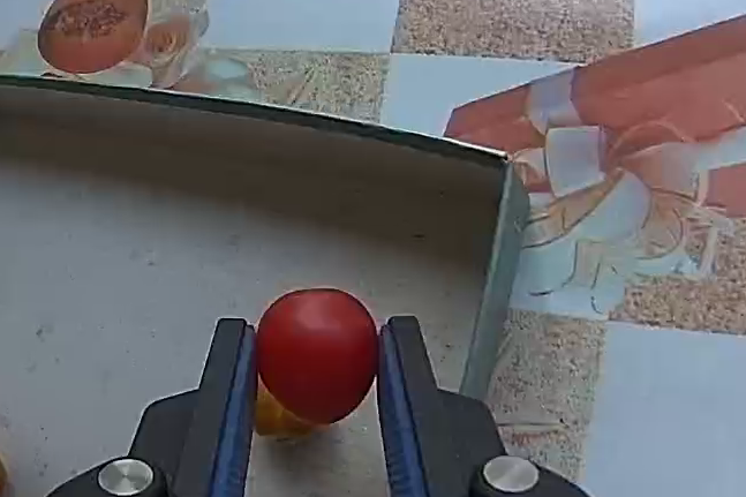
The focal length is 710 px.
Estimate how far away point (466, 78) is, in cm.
18.4
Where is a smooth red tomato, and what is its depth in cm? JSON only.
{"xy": [314, 346], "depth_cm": 11.4}
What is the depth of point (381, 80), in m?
0.195
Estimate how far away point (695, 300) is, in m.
0.148
